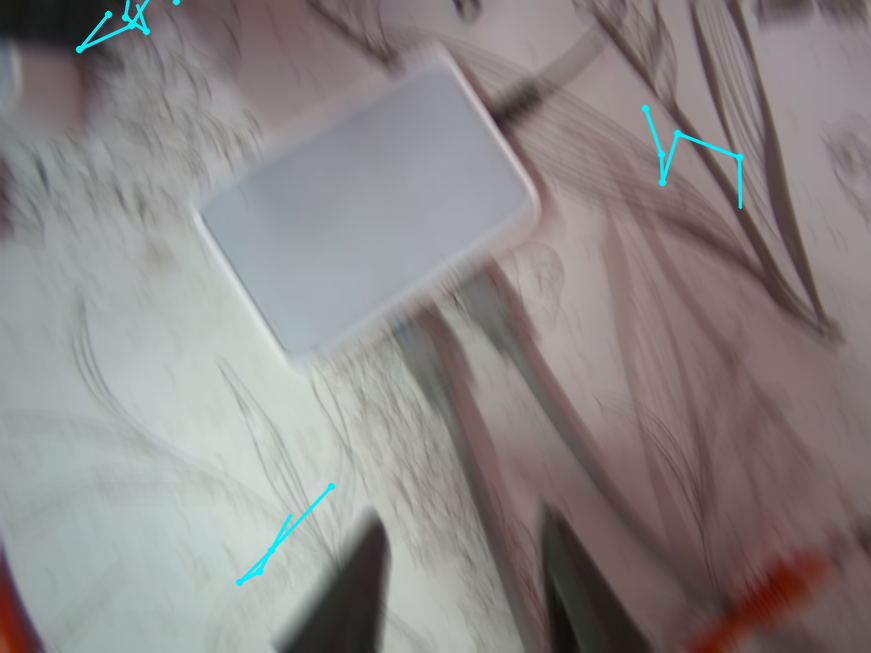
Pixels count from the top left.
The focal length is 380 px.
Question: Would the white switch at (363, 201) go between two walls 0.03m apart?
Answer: Nope.

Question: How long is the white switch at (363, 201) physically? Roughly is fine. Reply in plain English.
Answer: The overall length of the white switch at (363, 201) works out to 0.10m.

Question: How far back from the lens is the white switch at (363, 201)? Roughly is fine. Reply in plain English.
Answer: The white switch at (363, 201) appears at a camera distance of 0.13m.

